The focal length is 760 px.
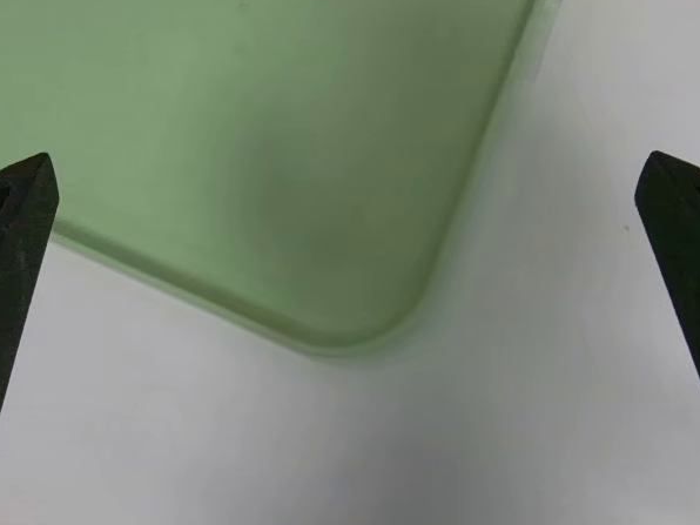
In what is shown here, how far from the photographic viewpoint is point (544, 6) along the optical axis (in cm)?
25.7

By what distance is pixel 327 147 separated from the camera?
0.268 metres

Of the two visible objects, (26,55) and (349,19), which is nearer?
(349,19)

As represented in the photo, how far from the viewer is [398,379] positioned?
253mm

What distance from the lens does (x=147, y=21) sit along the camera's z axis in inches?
11.48

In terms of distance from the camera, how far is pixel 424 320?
254 millimetres

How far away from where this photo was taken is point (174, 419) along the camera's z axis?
269 mm

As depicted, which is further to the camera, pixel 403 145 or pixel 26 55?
pixel 26 55

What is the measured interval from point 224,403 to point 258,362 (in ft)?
0.062

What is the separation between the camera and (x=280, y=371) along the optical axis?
26.3 cm

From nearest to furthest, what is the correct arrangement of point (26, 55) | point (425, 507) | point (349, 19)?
point (425, 507)
point (349, 19)
point (26, 55)

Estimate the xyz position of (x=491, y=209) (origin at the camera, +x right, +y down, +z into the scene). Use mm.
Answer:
(45, -18, 254)

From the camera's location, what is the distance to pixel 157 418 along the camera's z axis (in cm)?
27.1

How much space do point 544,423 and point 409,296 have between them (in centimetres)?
5.6

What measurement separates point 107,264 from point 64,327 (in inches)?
1.17

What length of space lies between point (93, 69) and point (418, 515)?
0.673 ft

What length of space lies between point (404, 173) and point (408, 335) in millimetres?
54

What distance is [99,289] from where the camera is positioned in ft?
0.928

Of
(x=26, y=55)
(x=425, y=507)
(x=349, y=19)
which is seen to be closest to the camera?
(x=425, y=507)

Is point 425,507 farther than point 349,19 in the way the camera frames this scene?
No

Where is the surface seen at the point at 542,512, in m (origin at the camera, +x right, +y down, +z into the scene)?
(0.056, 0.074, 0.239)

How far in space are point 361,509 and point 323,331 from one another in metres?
0.058

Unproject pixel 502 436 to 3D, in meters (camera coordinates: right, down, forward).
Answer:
(0.046, 0.053, 0.244)
